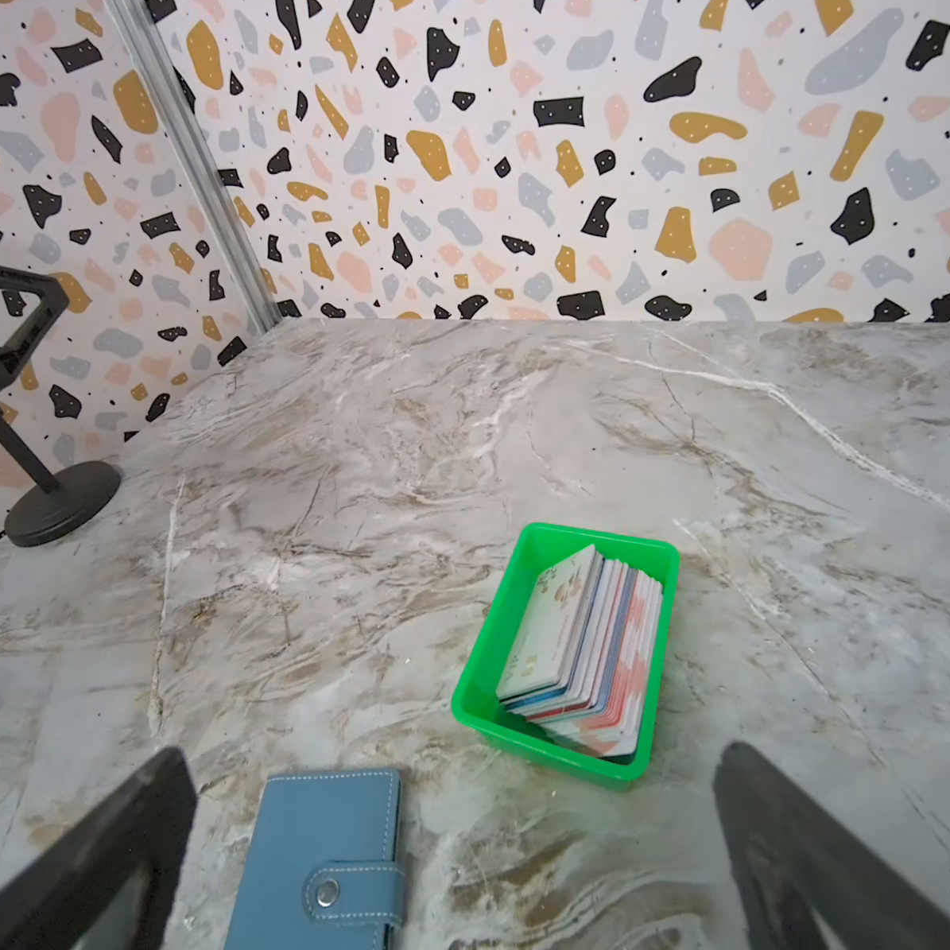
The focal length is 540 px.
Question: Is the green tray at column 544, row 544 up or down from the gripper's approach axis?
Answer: It's down.

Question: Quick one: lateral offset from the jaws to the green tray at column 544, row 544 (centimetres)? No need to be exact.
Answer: That's 5 cm to the right.

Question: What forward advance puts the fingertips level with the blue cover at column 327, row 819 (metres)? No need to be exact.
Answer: Close to 0.11 m.

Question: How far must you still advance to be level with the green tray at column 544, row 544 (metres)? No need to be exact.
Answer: 0.23 m from the fingertips.

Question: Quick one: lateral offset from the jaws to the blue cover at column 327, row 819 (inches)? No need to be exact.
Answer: About 3 in to the left.

